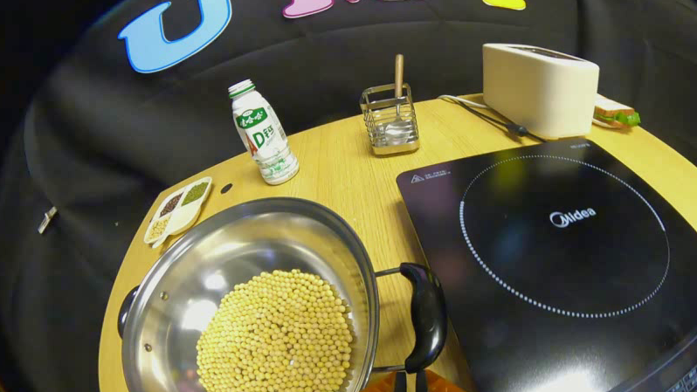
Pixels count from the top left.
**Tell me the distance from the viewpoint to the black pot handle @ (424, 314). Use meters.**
approximately 0.127m

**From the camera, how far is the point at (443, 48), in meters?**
approximately 0.636m

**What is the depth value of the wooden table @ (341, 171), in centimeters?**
approximately 44.8cm

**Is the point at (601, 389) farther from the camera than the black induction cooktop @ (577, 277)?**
no

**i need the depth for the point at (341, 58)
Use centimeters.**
approximately 64.9cm

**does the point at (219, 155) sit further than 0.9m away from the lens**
no

